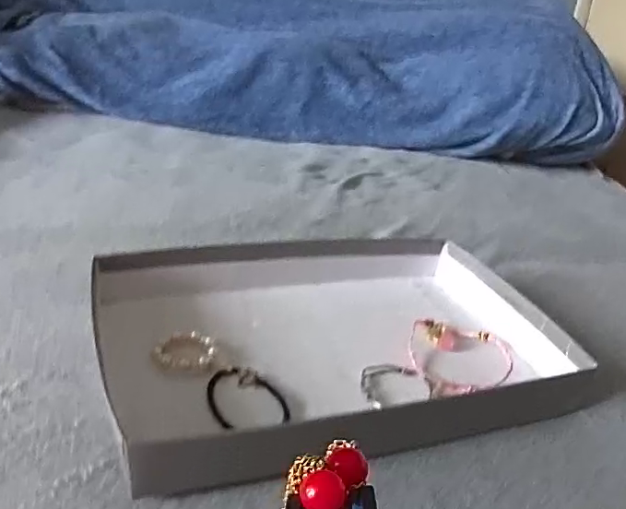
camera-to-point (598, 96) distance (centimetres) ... 103.9
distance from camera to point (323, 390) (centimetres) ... 33.0
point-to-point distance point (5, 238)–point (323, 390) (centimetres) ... 33.2
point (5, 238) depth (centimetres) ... 46.5
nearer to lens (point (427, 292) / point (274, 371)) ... point (274, 371)
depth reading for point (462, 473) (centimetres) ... 27.9
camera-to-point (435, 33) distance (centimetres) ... 108.2
